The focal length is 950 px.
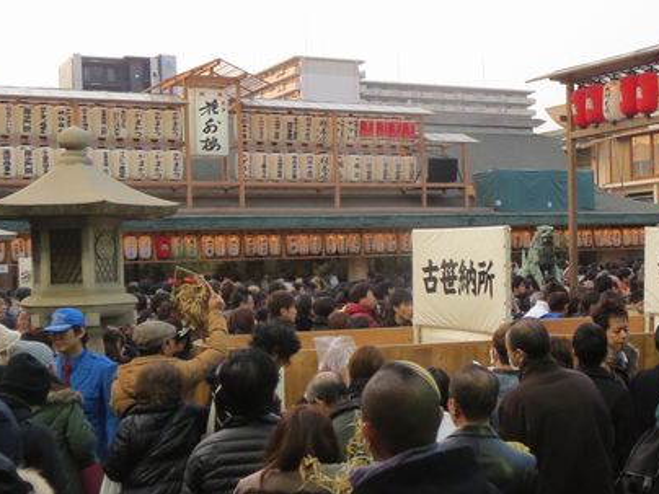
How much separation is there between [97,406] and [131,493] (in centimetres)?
155

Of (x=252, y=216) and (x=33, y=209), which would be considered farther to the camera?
(x=252, y=216)

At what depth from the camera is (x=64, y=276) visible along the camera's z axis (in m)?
9.38

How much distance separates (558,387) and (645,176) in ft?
132

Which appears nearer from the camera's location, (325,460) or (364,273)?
(325,460)

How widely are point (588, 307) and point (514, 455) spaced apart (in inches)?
304

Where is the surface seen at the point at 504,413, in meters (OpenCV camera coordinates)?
(0.89, 0.84, 4.74)

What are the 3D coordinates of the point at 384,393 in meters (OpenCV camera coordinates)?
(0.15, 0.40, 2.60)

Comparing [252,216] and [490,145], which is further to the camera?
[490,145]

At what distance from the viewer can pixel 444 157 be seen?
2925 cm

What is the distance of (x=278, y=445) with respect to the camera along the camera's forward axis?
312 centimetres

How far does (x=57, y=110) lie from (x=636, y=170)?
27.9 meters

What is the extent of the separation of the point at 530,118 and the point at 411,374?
36.0 m

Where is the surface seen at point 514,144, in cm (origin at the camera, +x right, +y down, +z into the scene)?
(663, -368, 3367)

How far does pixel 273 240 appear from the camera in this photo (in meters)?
25.1

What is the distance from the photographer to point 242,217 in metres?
24.4

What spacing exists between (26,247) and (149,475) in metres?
18.5

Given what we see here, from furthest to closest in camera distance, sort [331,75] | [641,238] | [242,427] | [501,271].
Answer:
[331,75], [641,238], [501,271], [242,427]

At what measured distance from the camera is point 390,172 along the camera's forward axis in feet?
91.0

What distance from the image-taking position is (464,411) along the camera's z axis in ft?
12.1

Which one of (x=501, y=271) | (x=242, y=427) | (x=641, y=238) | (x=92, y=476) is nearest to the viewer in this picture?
(x=242, y=427)

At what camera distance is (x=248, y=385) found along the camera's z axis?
398cm

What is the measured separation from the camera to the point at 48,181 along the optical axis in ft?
30.4
